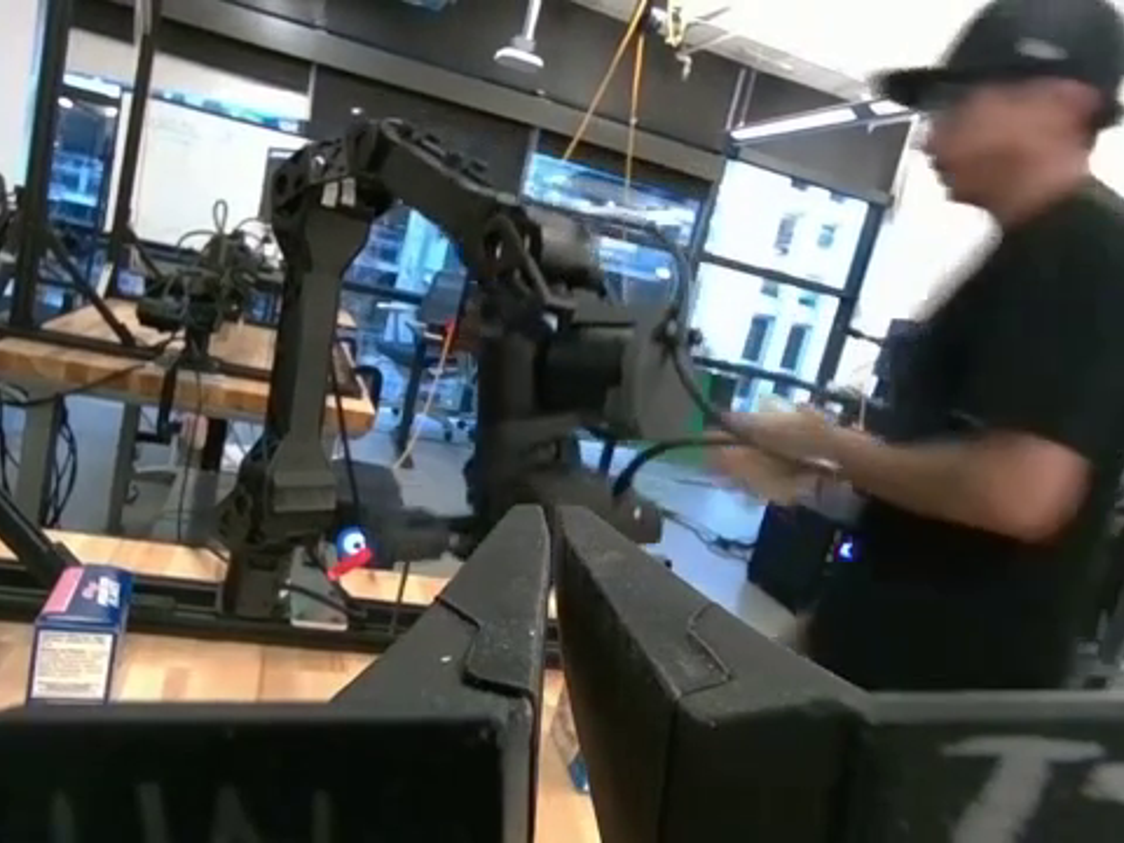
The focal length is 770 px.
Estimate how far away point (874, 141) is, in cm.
449.3
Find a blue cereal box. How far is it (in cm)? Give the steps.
Position in the image: (83, 619)
Opposite edges: (35, 629), (120, 641)
Size in pixels = sqrt((120 - 35)^2 + (641 - 629)^2) = 86 px
True size: about 4.5 cm
Distance = focal length * true size / size in pixels = 770 * 4.5 / 86 = 40.3 cm
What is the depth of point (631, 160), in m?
4.261
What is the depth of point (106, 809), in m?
0.035
